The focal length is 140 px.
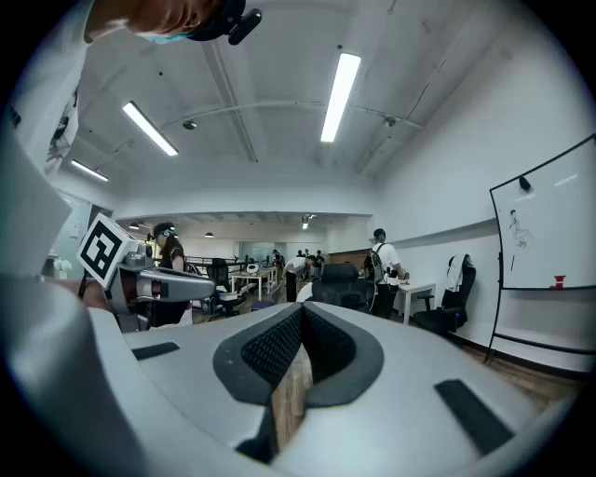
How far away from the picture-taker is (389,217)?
102.55 inches

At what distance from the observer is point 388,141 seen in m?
1.839

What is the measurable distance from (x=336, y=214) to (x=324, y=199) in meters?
0.439

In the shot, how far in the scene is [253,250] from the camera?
17.204 feet

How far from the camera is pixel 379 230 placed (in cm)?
208.4

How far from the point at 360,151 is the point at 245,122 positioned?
2.356 meters

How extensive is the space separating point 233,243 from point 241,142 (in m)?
3.712

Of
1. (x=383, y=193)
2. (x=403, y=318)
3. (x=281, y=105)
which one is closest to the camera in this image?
(x=281, y=105)

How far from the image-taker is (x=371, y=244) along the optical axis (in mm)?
3428

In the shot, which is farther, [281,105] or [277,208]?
[277,208]

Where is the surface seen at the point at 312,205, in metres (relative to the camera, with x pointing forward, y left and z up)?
(2.995, -0.233, 0.619)

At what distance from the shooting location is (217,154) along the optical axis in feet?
9.457

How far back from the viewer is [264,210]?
2.946 meters

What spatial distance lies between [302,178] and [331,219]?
2.680 metres

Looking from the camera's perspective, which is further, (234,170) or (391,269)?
(234,170)

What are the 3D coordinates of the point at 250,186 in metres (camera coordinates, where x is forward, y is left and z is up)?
(3.008, 1.177, 1.077)

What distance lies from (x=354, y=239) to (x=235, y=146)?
431.1cm

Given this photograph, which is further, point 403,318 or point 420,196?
point 403,318

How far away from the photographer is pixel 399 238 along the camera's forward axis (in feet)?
7.555

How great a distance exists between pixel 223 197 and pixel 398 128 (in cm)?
366.7

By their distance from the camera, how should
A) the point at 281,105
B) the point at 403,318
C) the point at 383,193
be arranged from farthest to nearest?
the point at 383,193 → the point at 403,318 → the point at 281,105

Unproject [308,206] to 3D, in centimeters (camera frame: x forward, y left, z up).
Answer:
(298.9, -15.2, 59.7)

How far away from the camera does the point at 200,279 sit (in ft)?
0.507
